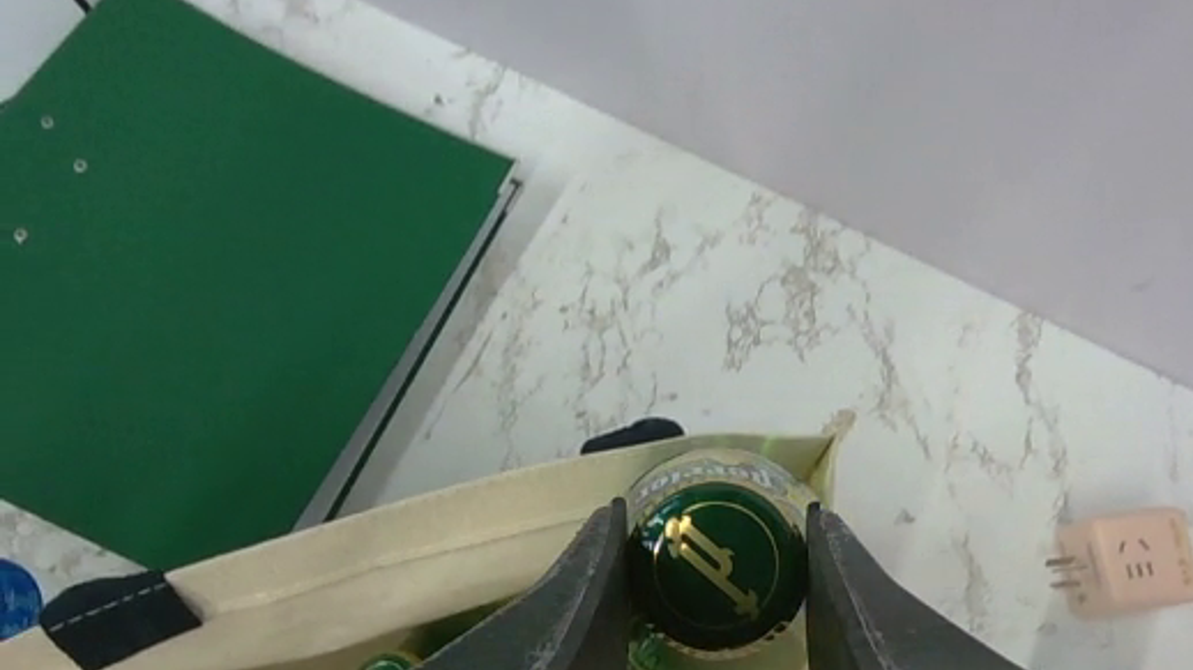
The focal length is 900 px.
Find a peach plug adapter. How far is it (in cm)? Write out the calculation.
Location: (1122, 562)
Opposite edges: (1056, 575), (1192, 550)
Size in the image = √((1192 - 1056)² + (575 - 550)²) = 138 px
Actual size ≈ 8.1 cm
Distance from the camera = focal length × actual size / size in the image = 900 × 8.1 / 138 = 52.8 cm
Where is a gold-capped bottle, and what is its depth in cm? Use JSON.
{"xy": [719, 558], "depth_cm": 13.1}
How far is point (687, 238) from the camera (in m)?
0.63
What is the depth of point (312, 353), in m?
0.53
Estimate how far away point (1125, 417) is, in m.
0.61
